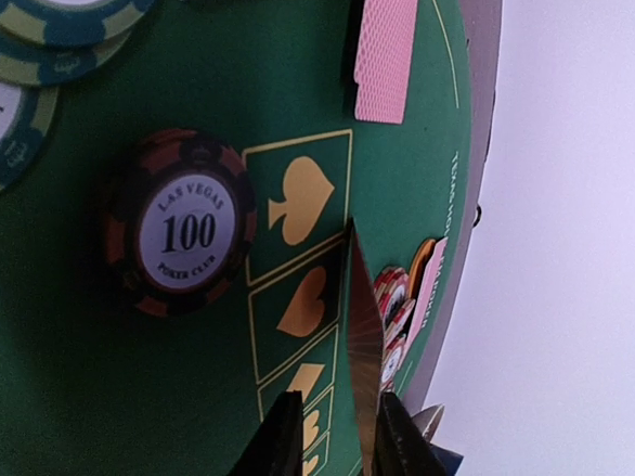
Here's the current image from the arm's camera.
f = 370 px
- From the tips of the fingers, how far is it to the pink-backed card seen at [387, 31]?
- Around 13.0 centimetres.
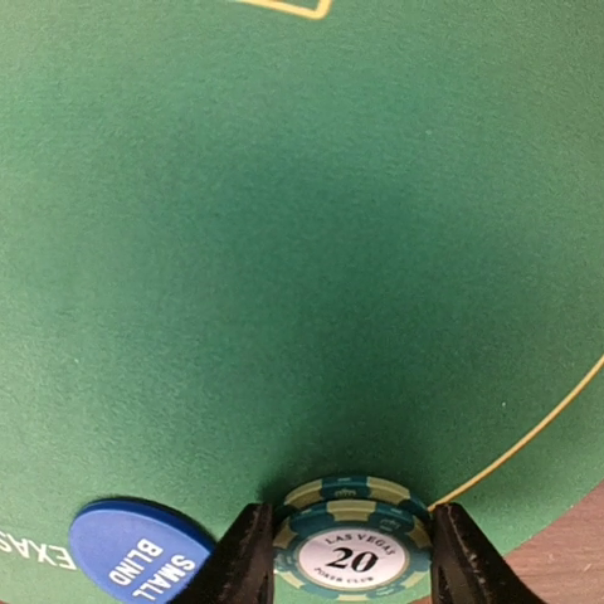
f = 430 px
- From the tips of the fingers, how far is it to the blue small-blind disc?
- Around 5.7 centimetres.
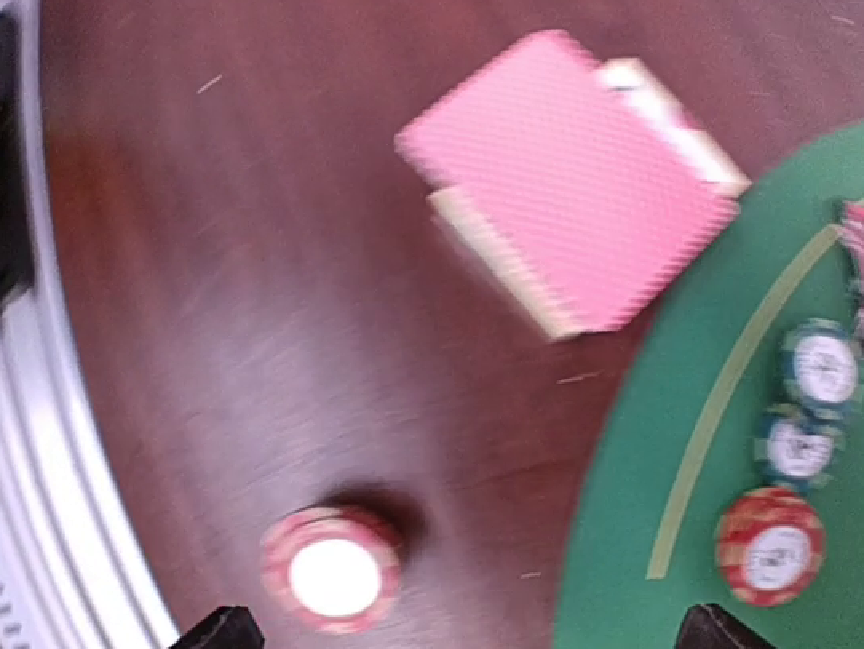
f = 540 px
- From the tips of the fingers, how far is it to the red chip seen at [768, 533]?
- Around 13.4 centimetres.
